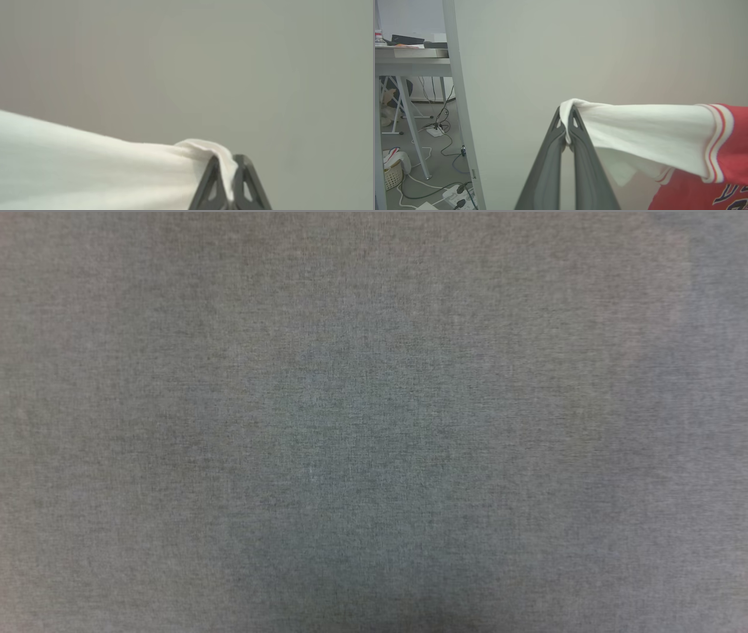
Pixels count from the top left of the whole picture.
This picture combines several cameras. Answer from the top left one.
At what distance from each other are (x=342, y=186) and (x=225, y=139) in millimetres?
117

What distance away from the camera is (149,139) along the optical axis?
24.5 cm

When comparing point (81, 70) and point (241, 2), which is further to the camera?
point (241, 2)

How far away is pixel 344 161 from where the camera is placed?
0.254 meters

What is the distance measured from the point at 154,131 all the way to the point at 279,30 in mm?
153

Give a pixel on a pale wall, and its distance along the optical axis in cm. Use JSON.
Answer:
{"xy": [316, 41], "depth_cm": 27.9}

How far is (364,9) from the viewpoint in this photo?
0.897 feet

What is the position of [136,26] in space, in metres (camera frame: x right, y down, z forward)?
(-0.038, -0.060, 0.239)

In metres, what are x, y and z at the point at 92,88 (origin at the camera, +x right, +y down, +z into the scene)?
(-0.073, -0.012, 0.242)

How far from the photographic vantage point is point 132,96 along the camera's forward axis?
0.780 ft

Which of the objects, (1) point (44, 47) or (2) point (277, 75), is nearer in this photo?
(1) point (44, 47)

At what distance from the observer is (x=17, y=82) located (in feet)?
0.825

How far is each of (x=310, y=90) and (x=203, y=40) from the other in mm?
116

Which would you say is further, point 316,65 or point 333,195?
point 316,65

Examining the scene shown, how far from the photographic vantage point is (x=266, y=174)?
0.764 ft

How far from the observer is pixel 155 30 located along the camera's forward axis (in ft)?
0.792

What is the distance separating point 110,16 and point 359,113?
0.807ft

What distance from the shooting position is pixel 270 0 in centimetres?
27.8
